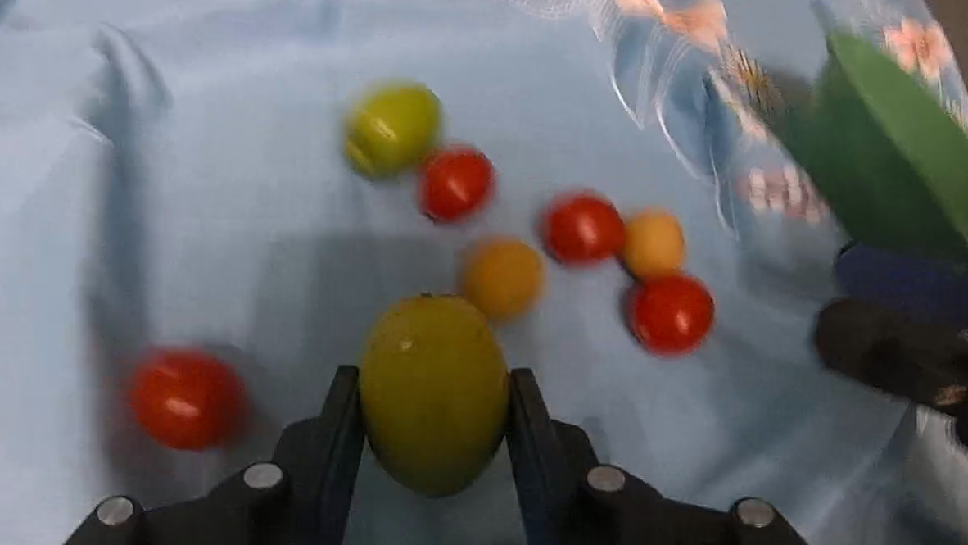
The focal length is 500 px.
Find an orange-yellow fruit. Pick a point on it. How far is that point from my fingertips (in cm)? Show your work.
Where the fingertips would meet: at (440, 387), depth: about 13.1 cm
Orange-yellow fruit: at (504, 276), depth: about 15.0 cm
Forward = object depth - fingertip depth = 15.0 - 13.1 = 1.9 cm
Right of the fingertips: about 1.9 cm
Down from the fingertips: about -2.9 cm
Total distance = sqrt(forward^2 + right^2 + down^2) = sqrt(1.9^2 + 1.9^2 + (-2.9)^2) = 4.0 cm
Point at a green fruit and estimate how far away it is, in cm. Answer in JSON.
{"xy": [434, 397], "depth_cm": 9.5}
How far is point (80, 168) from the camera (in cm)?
13.5
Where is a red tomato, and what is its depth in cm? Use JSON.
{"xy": [187, 397], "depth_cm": 10.9}
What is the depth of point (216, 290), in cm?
15.1
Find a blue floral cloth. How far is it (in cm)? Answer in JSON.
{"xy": [195, 65], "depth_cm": 19.7}
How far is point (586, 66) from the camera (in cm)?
24.5
